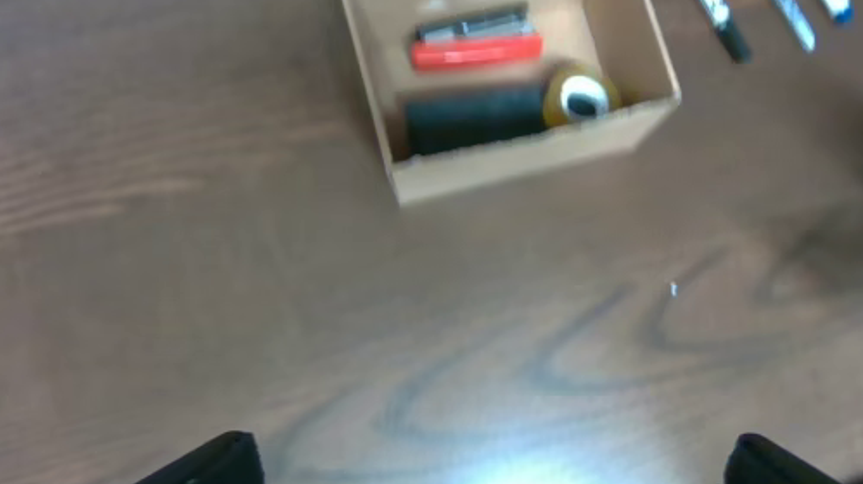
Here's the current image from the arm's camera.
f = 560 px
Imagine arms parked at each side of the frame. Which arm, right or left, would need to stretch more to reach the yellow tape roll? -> left
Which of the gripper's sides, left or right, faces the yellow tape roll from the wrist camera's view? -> right
